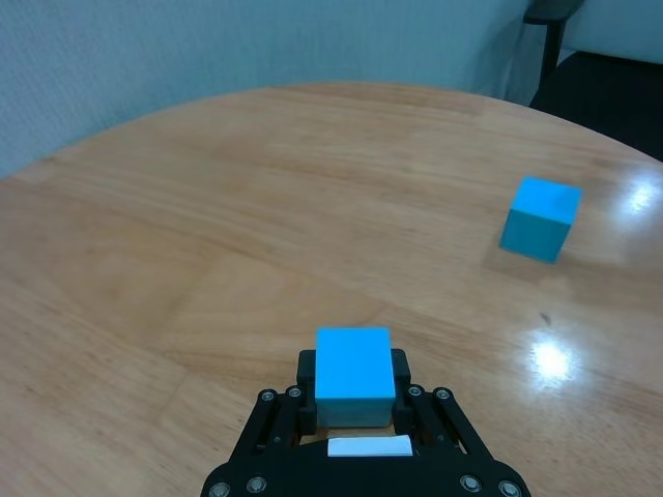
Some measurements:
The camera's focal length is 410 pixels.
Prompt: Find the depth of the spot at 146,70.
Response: About 0.398 m.

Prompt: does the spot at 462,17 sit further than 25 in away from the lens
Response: Yes.

